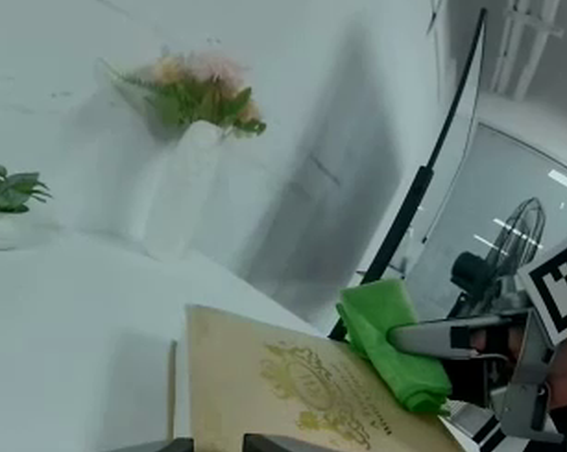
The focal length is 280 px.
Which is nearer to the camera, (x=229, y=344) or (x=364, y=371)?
(x=229, y=344)

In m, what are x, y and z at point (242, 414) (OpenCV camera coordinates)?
(-0.017, 0.091, 0.114)

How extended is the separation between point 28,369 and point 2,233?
171 mm

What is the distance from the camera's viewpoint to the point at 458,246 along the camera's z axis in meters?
2.511

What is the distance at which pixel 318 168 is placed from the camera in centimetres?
91.8

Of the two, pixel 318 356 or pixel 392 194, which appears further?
pixel 392 194

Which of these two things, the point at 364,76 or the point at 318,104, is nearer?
the point at 318,104

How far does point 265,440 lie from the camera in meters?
0.085

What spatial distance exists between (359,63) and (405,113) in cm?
71.6

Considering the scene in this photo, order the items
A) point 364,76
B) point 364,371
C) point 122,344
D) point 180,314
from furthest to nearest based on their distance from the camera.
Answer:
point 364,76, point 180,314, point 364,371, point 122,344

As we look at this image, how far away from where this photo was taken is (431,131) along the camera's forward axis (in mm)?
2298

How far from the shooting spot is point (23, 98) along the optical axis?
23.7 centimetres

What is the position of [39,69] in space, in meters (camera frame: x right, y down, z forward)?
(-0.267, -0.206, 0.242)

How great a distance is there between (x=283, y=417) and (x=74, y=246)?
328 millimetres

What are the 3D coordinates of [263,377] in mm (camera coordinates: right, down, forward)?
(-9, 85, 142)

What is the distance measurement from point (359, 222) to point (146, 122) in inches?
50.38

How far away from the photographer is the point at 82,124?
310 mm

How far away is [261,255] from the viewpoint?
840mm

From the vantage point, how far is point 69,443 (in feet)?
0.278

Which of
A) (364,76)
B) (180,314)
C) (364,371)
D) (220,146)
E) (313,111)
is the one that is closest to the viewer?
(364,371)

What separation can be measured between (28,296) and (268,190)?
61.4 cm

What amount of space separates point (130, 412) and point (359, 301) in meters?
0.240

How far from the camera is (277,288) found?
1.036 meters
